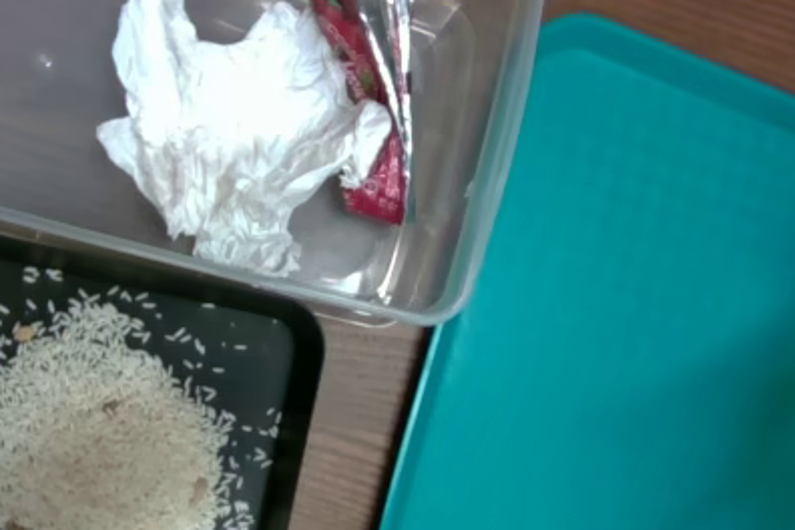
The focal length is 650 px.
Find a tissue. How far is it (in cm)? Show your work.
Pixel: (241, 131)
Edges: (128, 102), (371, 162)
Span in the image = √((371 − 128)² + (162 − 102)²) = 250 px
Real span ≈ 12.4 cm
Depth = focal length × real span ÷ span in the image = 650 × 12.4 ÷ 250 = 32.2 cm
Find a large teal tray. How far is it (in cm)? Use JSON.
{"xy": [661, 364], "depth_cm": 40.3}
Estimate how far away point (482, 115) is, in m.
0.290
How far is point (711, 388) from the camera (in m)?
0.409
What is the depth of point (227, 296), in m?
0.353
